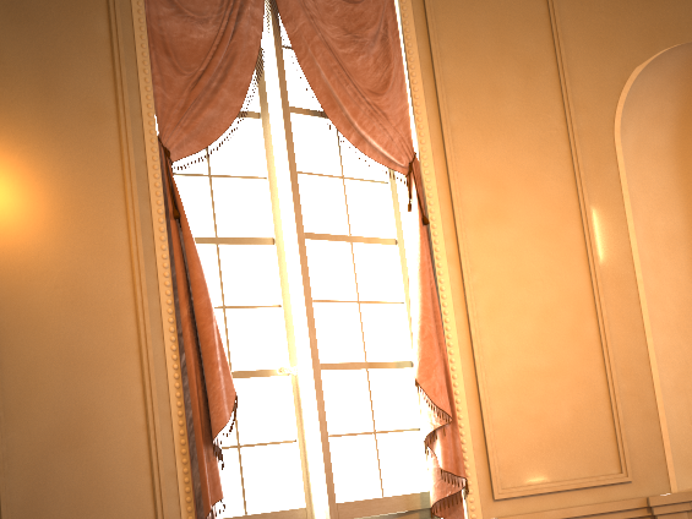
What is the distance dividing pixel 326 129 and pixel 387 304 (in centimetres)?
90

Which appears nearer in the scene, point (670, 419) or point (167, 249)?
point (167, 249)

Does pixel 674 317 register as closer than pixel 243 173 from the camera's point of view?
No

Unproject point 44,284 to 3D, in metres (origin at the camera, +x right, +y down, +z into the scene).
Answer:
(-1.13, 0.10, 4.21)

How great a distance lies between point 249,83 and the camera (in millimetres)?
5103

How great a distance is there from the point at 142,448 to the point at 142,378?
280 millimetres

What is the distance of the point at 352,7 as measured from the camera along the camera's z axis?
17.8 feet

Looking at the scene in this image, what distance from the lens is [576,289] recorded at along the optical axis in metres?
5.30

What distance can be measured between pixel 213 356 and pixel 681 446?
8.24 ft

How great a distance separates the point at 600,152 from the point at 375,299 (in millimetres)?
1376

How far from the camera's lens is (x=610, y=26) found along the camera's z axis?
5.61 meters

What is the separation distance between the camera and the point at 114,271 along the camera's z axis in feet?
14.6

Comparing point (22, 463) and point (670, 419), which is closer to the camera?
point (22, 463)

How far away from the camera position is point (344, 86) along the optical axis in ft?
17.4

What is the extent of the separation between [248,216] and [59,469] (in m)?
1.58

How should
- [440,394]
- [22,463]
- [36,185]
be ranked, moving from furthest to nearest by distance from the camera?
[440,394] → [36,185] → [22,463]

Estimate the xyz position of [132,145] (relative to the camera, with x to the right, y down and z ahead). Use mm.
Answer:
(-877, -469, 4628)

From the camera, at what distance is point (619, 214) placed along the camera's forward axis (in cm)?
539

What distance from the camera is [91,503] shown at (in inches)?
162

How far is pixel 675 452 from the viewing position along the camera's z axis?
5.34 meters

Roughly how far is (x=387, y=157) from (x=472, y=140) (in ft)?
1.49

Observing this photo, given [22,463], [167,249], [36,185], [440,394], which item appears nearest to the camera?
[22,463]

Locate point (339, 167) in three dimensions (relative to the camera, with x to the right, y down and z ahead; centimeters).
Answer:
(-3, -45, 536)
